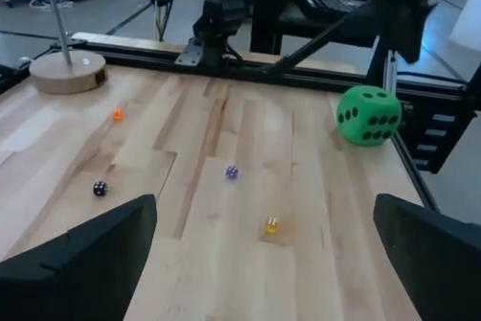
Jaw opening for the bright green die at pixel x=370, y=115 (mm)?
About 106 mm.
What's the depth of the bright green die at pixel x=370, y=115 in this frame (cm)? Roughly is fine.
About 50 cm.
